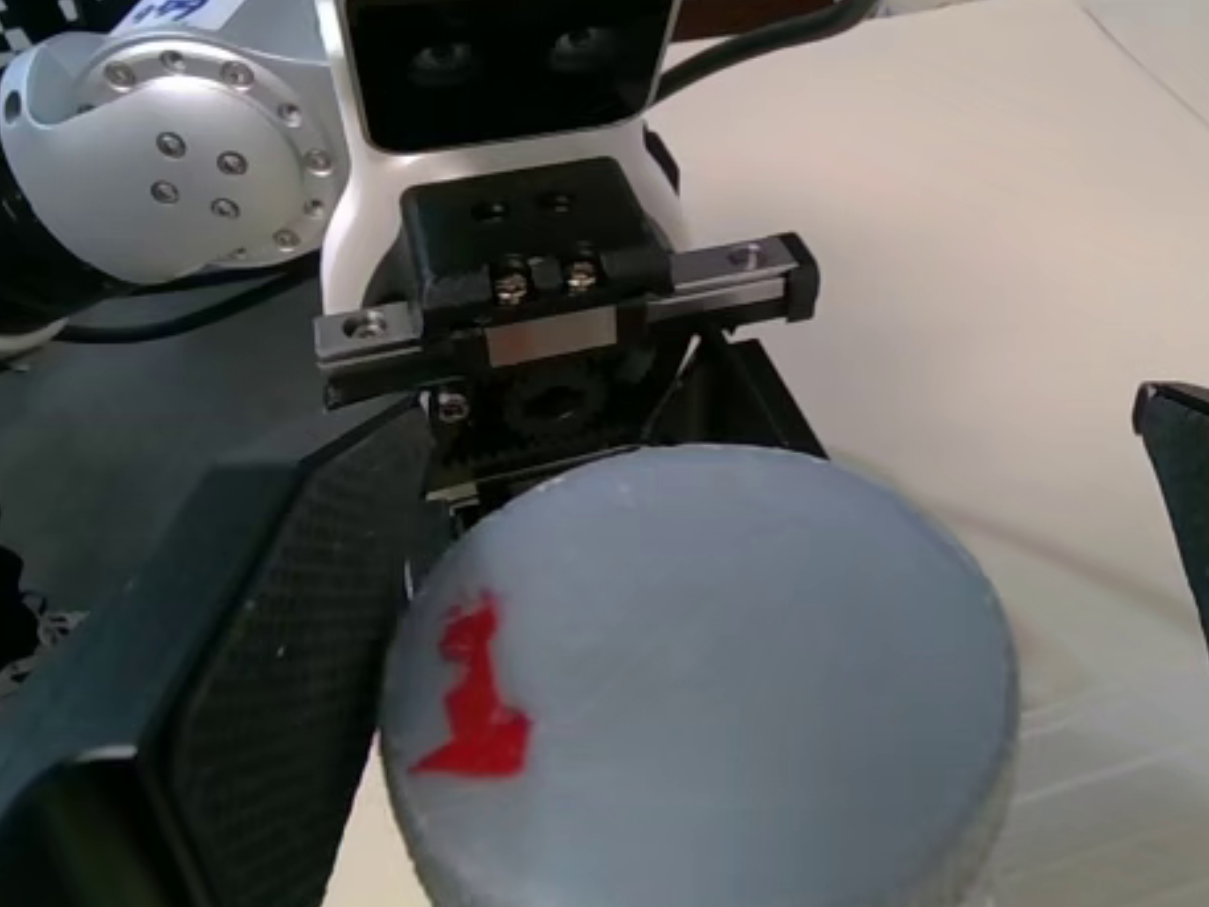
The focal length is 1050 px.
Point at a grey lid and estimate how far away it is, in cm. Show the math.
Location: (757, 667)
Endpoints: (384, 712), (1017, 712)
Apparent size = 1017 − 384 = 633 px
Physical size ≈ 4.4 cm
Depth = focal length × physical size / apparent size = 1050 × 4.4 / 633 = 7.3 cm
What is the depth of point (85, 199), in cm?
21.4
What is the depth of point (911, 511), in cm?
8.5
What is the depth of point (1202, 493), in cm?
9.0
